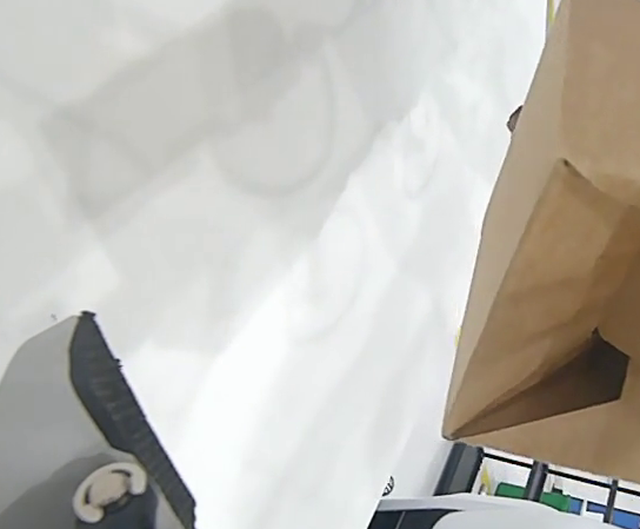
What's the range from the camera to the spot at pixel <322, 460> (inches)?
Around 12.2 in.
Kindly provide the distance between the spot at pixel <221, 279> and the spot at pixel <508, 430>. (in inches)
approx 4.9 in
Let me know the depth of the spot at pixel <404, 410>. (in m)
Close to 0.416 m.
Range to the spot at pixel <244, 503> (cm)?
I'd estimate 25.0 cm.
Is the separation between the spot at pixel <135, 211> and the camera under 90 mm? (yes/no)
No.
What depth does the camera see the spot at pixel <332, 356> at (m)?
The spot at pixel <332, 356> sits about 0.303 m away.
